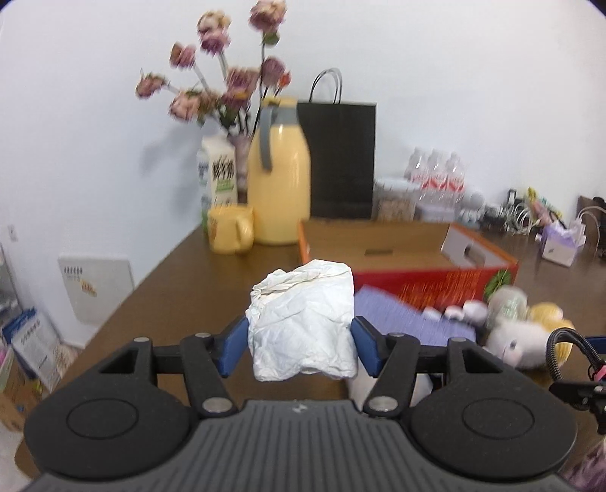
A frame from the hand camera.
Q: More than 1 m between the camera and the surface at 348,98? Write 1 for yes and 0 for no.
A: 0
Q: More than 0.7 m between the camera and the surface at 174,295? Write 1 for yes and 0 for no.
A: 0
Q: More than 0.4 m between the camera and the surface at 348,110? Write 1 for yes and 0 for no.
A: 1
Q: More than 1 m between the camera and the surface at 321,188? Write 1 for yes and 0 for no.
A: 0
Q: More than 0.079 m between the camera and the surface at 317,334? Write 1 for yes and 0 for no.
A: 1
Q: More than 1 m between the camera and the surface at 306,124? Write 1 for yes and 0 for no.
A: 0
